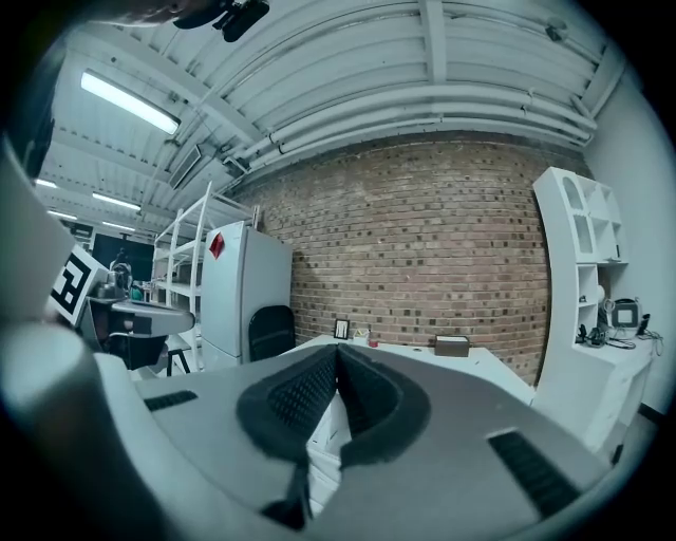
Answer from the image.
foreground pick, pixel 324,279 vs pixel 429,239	pixel 429,239
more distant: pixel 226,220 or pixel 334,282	pixel 226,220
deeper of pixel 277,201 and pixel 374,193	pixel 277,201
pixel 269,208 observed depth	1.63 m
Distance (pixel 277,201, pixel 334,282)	1.11 m
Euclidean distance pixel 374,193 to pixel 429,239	0.55 m
